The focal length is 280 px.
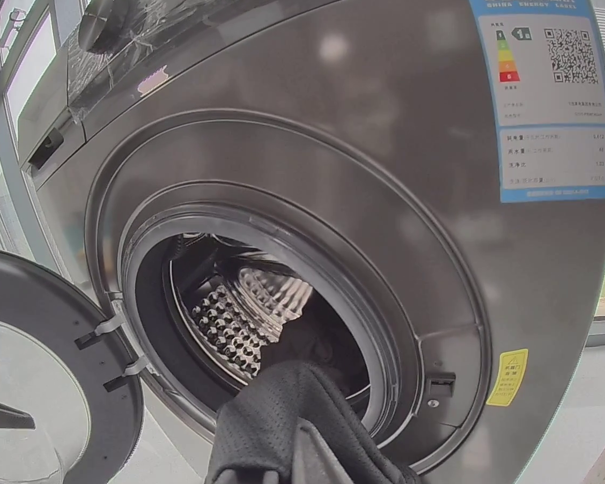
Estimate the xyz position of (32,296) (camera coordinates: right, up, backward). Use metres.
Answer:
(-0.332, -0.059, -0.247)

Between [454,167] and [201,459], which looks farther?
[201,459]

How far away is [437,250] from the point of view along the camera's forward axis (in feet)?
0.503

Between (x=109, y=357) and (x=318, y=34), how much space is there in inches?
16.39

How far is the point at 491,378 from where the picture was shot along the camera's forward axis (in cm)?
16.2

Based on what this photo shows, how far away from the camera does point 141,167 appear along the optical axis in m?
0.215

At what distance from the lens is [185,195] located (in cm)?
21.3

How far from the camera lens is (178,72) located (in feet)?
0.532

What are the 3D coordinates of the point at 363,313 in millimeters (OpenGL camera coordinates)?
(44, -49, -191)

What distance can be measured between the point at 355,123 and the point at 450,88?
5.1 centimetres

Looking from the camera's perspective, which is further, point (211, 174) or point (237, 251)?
point (237, 251)

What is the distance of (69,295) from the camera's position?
0.924 ft

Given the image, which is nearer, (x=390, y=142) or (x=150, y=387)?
(x=390, y=142)

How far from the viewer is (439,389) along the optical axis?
18.8cm

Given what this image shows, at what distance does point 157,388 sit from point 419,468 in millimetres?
398

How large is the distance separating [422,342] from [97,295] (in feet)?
1.332

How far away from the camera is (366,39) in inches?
4.87
